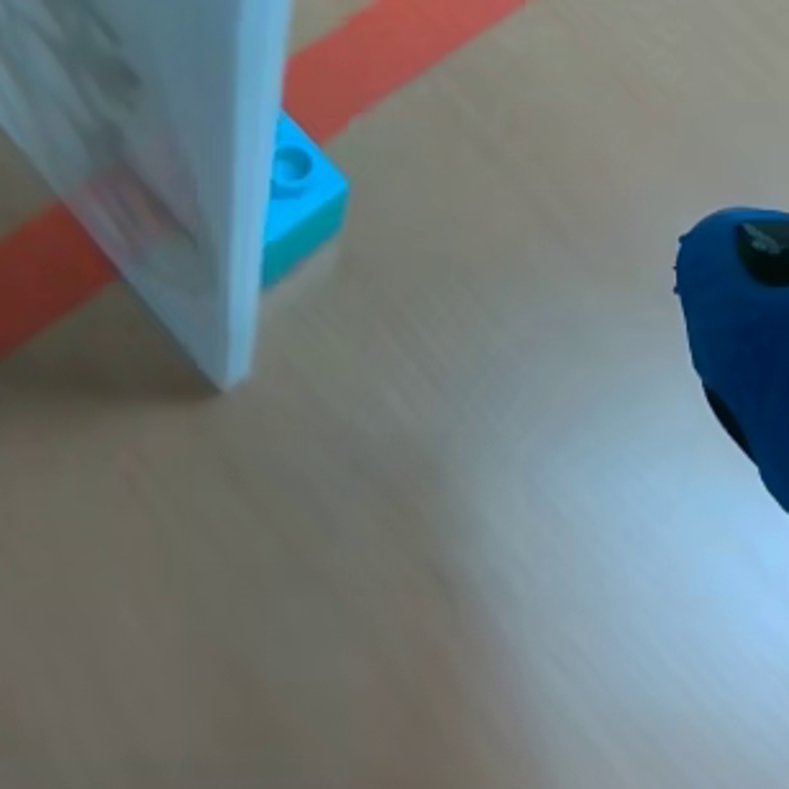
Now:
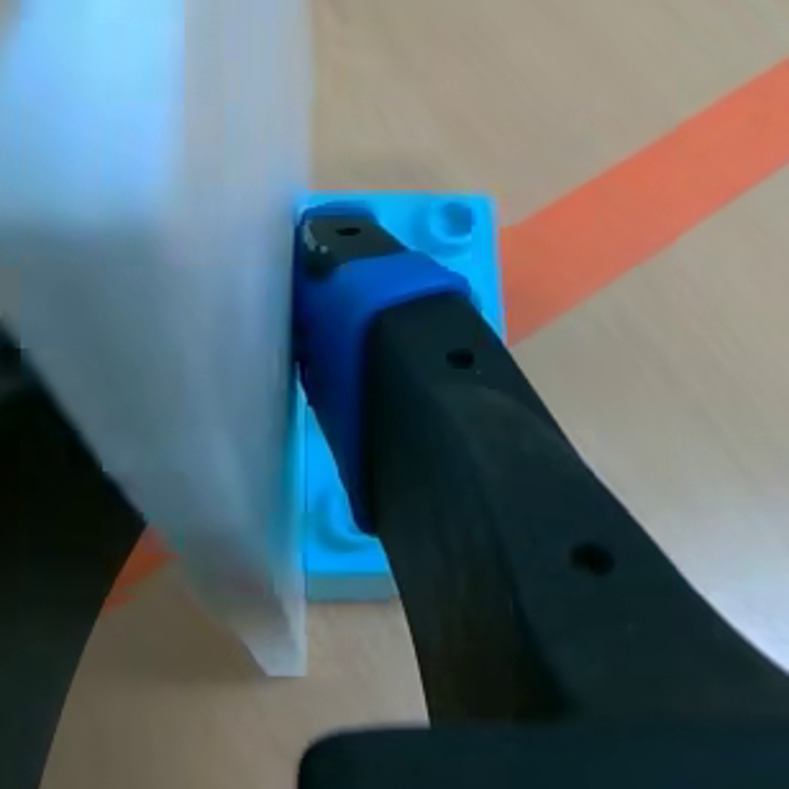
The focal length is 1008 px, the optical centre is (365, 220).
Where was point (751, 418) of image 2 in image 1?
[560, 176]
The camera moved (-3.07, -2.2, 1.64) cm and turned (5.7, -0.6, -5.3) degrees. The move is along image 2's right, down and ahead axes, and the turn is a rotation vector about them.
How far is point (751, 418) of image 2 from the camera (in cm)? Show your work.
Same point in image 1: (560, 176)
Lens distortion: small
With the camera's turn undone = (560, 176) rotated by (-5.7, 0.6, 5.3) degrees = (570, 295)
Parallax in x = 570 - 751 = -181 px
Pixels from centre = 570 - 365 = 205 px
Depth = (focal length × move right - pixels from centre × move ahead) / parallax = (1008 × (-3.07) - 205 × 1.64) / (-181) = (-3094.56 - 336.2) / (-181) = -3430.76 / (-181) = 19.0 cm
